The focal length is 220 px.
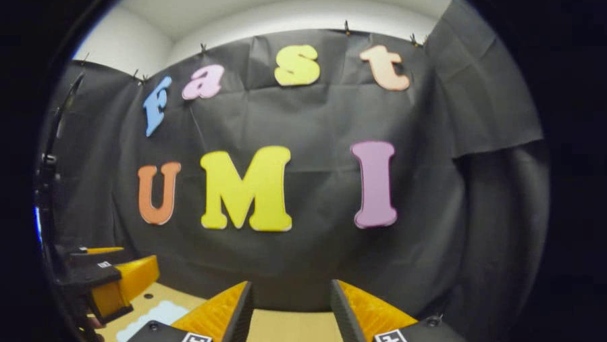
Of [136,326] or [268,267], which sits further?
[268,267]

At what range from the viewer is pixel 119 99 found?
2.309 ft

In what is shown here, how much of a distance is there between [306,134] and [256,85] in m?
0.315

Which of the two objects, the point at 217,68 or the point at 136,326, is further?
the point at 217,68

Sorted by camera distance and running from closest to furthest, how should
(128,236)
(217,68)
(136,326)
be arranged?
(136,326), (128,236), (217,68)

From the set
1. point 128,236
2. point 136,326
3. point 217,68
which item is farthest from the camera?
point 217,68

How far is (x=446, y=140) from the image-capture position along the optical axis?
0.750 metres

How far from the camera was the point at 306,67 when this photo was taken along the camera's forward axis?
0.807 meters

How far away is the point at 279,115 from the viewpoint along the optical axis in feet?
2.551

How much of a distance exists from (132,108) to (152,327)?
3.501 ft

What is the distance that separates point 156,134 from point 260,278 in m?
0.759

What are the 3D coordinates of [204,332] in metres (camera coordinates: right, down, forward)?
(-0.043, 0.077, 0.064)

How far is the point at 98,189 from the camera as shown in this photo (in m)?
0.605

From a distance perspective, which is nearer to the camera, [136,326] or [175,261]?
[136,326]

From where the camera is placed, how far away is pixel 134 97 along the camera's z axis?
2.543 ft

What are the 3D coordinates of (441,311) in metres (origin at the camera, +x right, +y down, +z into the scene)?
(0.630, 0.640, 0.636)

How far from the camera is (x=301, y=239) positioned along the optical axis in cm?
69.6

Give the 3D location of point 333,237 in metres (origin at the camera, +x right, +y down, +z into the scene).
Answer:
(0.100, 0.240, 0.688)

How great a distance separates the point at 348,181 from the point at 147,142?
0.783 meters

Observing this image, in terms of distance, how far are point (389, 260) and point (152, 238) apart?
88.6 centimetres

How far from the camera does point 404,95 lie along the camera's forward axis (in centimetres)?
76.9

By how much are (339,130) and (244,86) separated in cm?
42.4

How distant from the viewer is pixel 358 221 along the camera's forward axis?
687 mm
